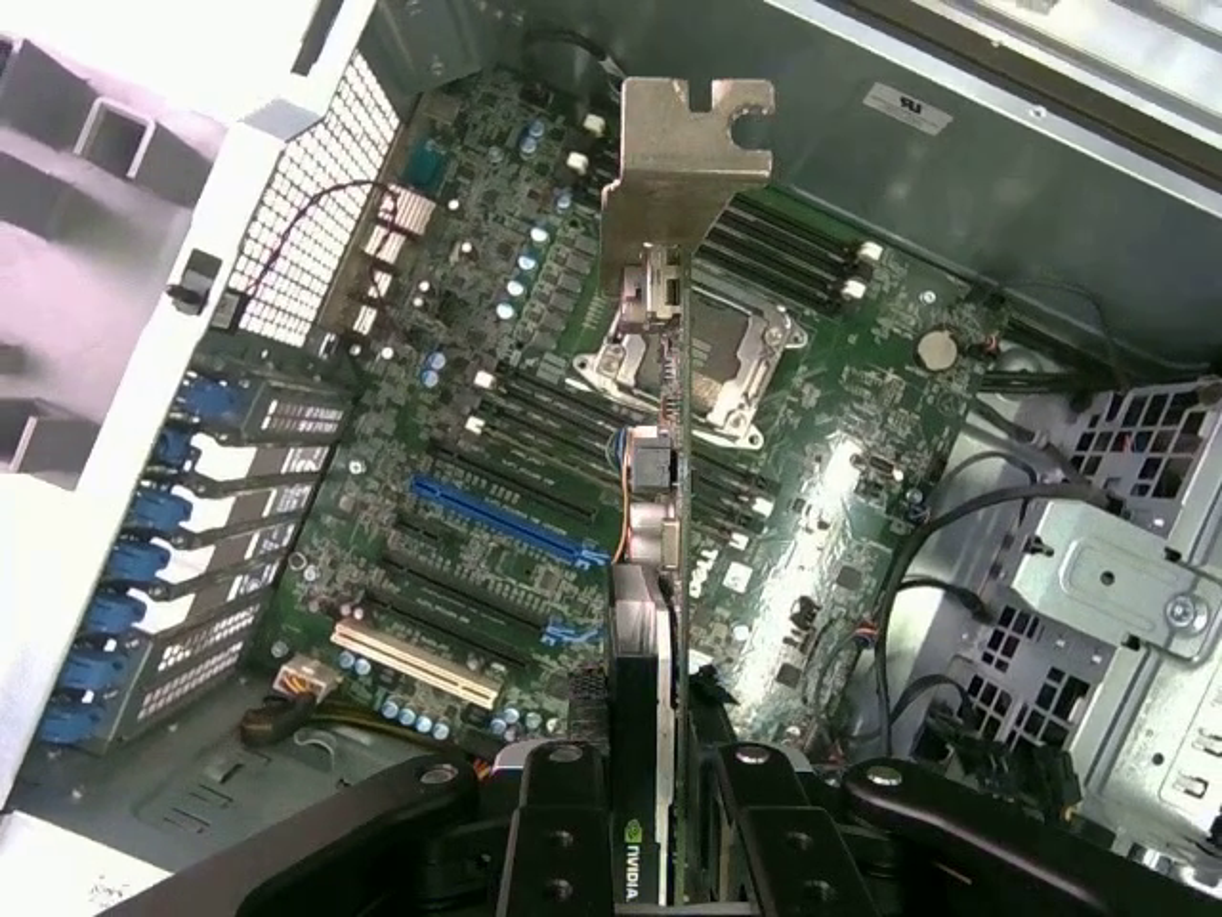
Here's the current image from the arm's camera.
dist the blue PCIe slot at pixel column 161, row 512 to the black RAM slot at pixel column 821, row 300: 300 mm
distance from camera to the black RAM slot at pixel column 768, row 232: 374 mm
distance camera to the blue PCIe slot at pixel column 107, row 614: 254 mm
